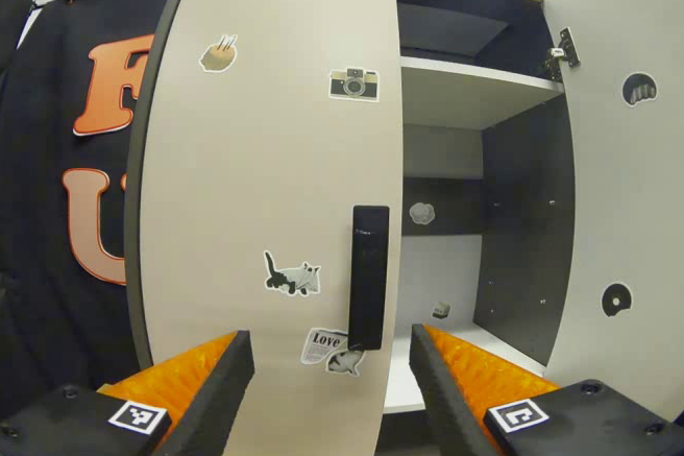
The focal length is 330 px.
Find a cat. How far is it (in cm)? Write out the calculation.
Location: (294, 279)
Edges: (268, 270), (318, 284)
Size in pixels = sqrt((318 - 268)^2 + (284 - 270)^2) = 52 px
Actual size ≈ 5.0 cm
Depth = focal length * actual size / size in pixels = 330 * 5.0 / 52 = 31.7 cm
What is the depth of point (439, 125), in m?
0.617
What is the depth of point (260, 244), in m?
0.303
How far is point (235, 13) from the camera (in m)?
0.328
